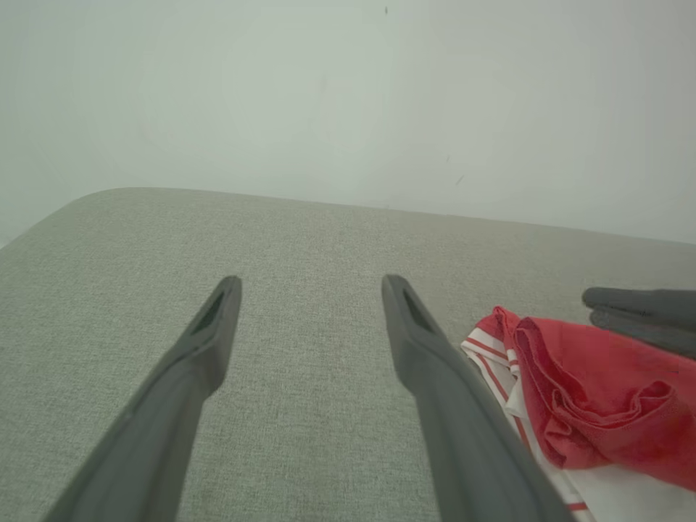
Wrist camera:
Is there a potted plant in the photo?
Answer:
No, there isn't
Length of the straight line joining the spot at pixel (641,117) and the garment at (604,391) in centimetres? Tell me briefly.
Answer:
That's roughly 60.6 cm.
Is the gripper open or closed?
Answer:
Open
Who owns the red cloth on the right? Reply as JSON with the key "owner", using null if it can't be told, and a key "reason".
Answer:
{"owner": null, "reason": "The photo can't show who owns the cloth."}
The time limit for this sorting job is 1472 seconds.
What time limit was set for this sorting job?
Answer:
The time limit is 1472 seconds.
